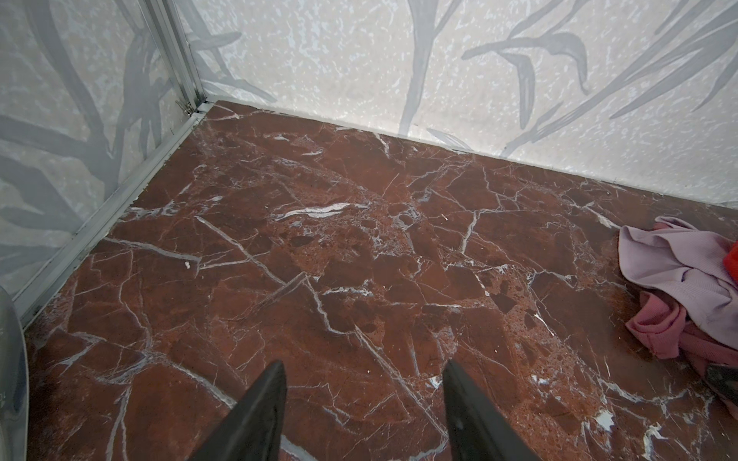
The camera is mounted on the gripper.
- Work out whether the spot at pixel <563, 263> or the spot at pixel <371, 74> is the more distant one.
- The spot at pixel <371, 74> is further.
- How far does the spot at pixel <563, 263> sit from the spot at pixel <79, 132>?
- The distance is about 647 mm.
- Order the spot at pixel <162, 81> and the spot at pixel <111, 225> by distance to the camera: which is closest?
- The spot at pixel <111, 225>, I think.
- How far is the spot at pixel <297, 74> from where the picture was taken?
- I'd estimate 442 mm.
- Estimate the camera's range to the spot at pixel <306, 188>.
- About 366 mm.
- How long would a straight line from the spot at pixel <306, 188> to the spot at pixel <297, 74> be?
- It comes to 211 mm.
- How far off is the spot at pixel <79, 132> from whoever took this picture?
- Estimated at 318 mm.
